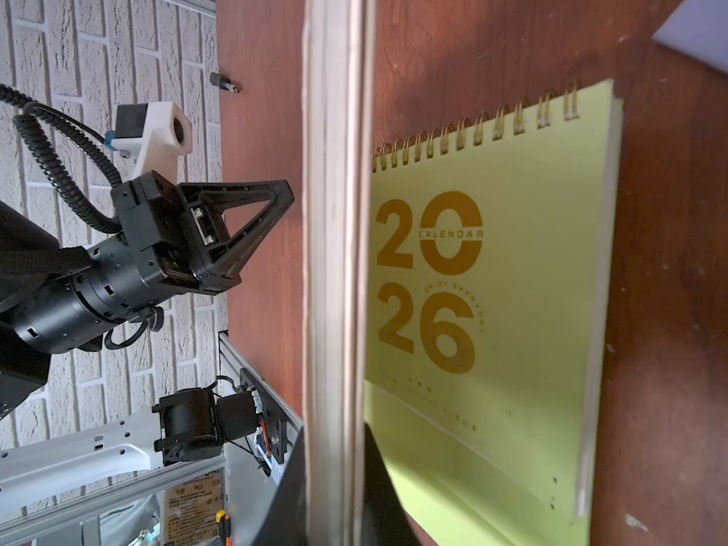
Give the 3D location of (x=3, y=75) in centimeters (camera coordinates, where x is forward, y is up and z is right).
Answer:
(49.2, 33.4, -65.3)

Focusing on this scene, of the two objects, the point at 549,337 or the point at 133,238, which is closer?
the point at 549,337

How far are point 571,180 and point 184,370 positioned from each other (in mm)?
827

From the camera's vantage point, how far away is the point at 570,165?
10.5 cm

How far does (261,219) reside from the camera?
22.6 centimetres

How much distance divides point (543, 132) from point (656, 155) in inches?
1.76

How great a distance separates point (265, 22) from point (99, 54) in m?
0.45

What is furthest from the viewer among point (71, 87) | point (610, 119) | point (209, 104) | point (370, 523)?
point (209, 104)

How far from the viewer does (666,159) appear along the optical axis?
11.7 centimetres

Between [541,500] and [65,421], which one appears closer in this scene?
[541,500]

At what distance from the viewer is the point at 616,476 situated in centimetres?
13.4

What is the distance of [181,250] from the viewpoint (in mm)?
199

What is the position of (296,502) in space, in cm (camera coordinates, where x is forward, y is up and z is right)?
(6.1, -4.3, -1.4)

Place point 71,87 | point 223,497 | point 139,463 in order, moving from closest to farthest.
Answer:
point 139,463 → point 71,87 → point 223,497

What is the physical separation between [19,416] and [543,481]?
0.87m

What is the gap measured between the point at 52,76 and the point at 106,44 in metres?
0.12

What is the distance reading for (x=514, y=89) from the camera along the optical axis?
6.09 inches

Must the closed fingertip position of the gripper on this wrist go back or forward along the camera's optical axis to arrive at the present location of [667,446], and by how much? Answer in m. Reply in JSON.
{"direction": "forward", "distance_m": 0.027}

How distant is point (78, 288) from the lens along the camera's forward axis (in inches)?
7.19

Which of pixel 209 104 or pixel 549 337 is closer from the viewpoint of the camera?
pixel 549 337

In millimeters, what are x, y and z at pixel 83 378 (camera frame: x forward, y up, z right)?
(596, -207, -593)

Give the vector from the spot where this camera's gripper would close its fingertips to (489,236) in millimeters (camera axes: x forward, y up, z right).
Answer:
(33, 63, 58)

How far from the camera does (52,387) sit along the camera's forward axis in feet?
1.86

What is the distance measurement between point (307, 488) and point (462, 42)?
0.21m

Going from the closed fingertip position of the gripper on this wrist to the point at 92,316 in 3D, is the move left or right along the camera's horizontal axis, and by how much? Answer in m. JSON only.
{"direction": "left", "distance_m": 0.174}

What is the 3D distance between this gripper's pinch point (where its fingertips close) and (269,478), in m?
0.48

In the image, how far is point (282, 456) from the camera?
41.6 centimetres
